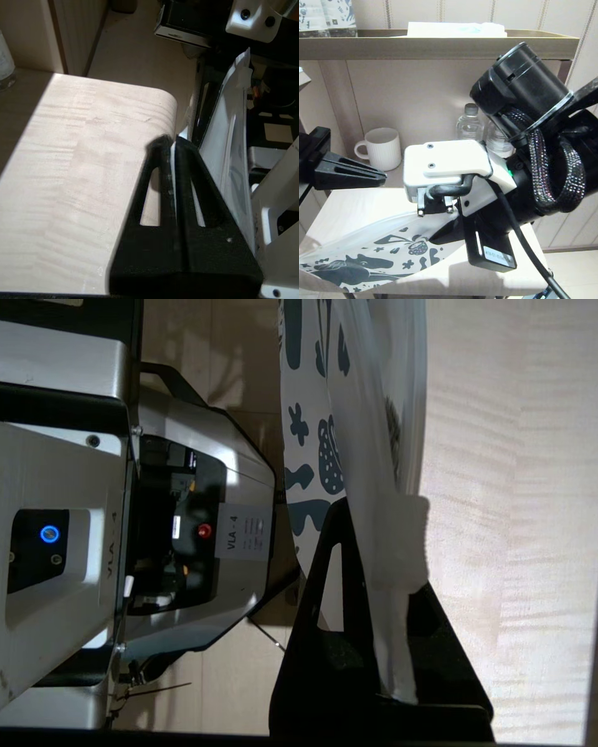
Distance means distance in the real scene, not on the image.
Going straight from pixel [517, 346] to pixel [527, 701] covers 25.1 centimetres.
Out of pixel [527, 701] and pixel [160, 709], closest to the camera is pixel [527, 701].
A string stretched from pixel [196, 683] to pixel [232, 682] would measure 8.9 centimetres.
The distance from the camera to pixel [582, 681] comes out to 27.7 centimetres.
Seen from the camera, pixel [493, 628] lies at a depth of 26.9 centimetres.
